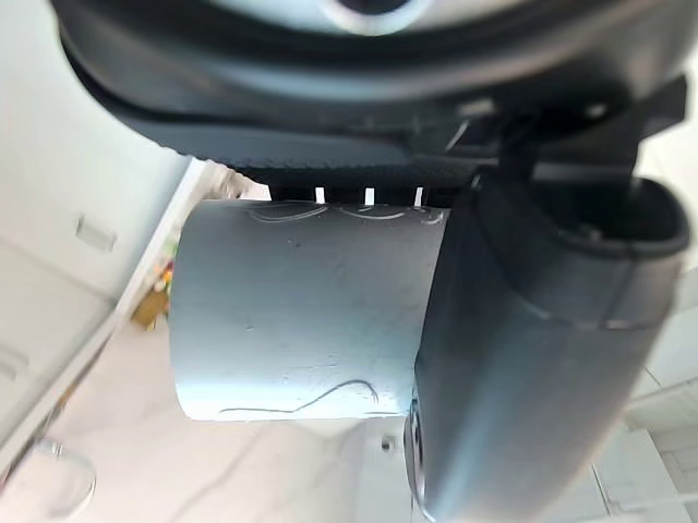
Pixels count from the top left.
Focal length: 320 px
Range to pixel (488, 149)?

approx. 54 millimetres

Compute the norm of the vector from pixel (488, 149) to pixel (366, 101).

approx. 23 millimetres

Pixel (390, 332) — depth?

approx. 75 millimetres

